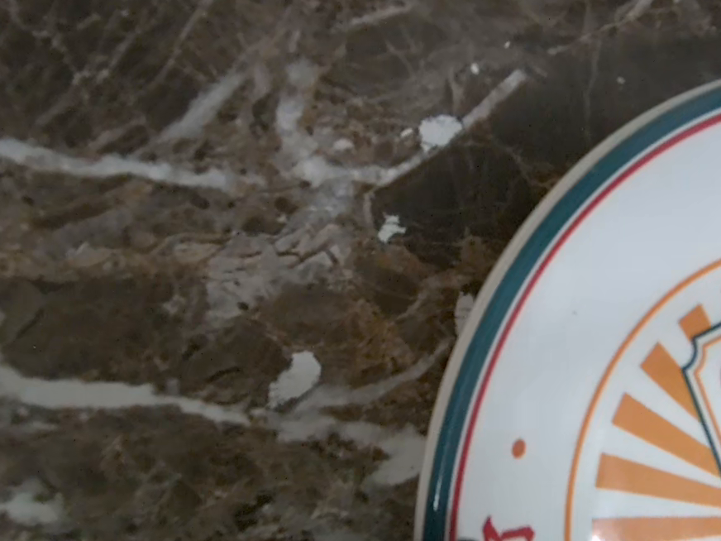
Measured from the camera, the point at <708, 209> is 10.7 centimeters away.
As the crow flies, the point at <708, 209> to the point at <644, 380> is 3.6 centimeters.
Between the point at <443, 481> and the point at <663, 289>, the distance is 5.9 centimeters.
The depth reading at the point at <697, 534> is 11.1 centimeters.
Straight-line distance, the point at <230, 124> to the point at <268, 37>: 1.9 centimeters.
